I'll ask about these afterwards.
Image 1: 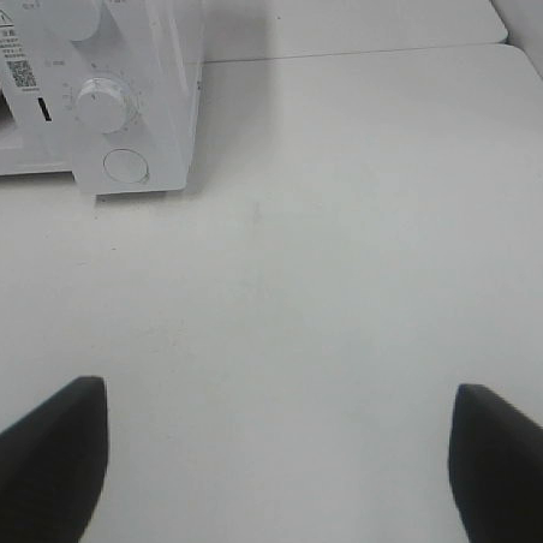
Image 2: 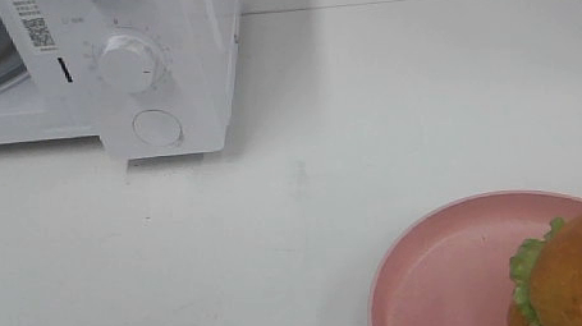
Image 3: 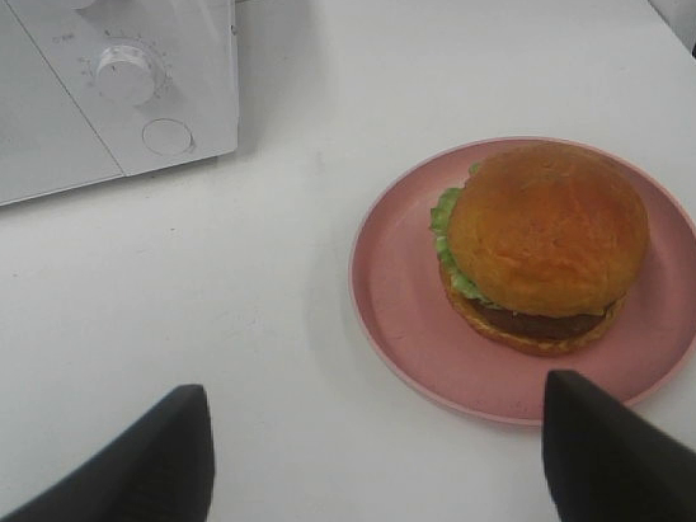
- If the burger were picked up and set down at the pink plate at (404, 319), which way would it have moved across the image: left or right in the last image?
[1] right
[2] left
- 2
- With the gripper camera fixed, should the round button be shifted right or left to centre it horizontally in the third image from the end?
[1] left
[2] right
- 2
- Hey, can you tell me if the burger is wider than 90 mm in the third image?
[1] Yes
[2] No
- 1
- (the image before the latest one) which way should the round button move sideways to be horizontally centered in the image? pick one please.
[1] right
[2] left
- 1
